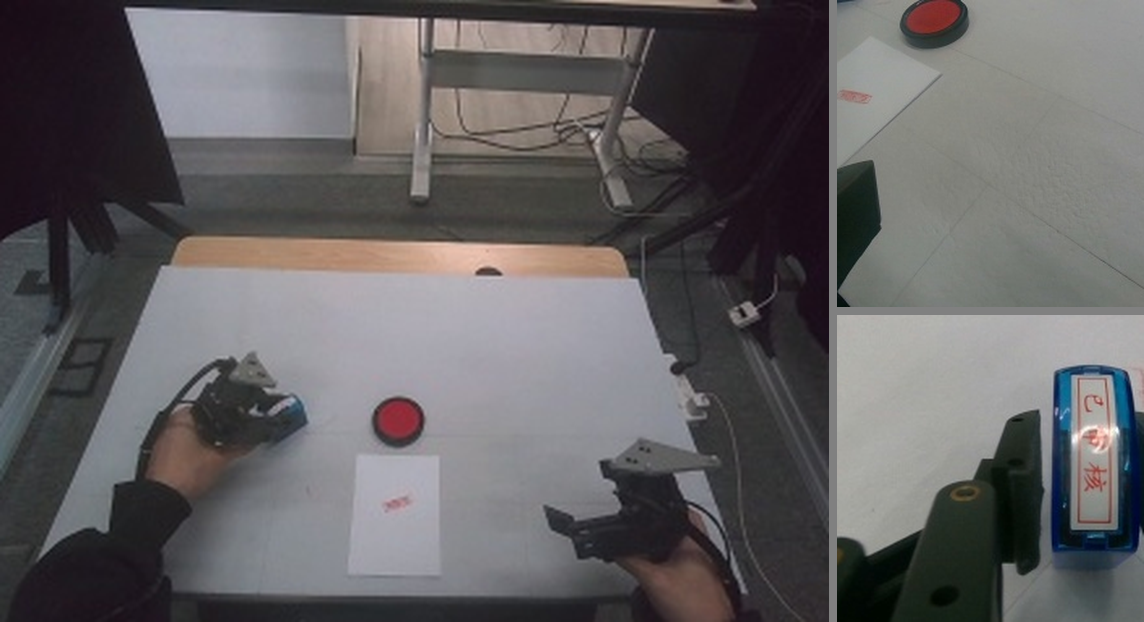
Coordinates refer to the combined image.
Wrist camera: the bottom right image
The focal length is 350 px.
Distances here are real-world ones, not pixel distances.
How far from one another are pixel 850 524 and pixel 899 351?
0.254 ft

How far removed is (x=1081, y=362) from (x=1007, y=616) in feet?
0.346

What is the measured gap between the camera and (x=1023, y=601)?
0.397 feet

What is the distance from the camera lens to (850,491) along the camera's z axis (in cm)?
14.8

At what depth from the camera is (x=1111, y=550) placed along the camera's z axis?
0.084 metres

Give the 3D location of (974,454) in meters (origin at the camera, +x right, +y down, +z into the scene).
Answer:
(-0.005, -0.005, 0.143)

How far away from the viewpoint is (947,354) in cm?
16.2

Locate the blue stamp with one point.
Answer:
(1094,467)

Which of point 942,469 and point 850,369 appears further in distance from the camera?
point 850,369

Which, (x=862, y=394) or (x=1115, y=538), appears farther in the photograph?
(x=862, y=394)

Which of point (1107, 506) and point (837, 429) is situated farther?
point (837, 429)

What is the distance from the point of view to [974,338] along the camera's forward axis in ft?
0.531

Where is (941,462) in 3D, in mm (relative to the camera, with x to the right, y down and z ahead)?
(-18, -2, 145)

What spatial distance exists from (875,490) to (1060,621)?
0.281ft

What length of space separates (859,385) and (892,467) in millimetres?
43

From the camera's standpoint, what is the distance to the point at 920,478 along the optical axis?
0.474 ft

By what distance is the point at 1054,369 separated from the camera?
14.9 centimetres

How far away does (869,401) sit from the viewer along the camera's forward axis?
161mm
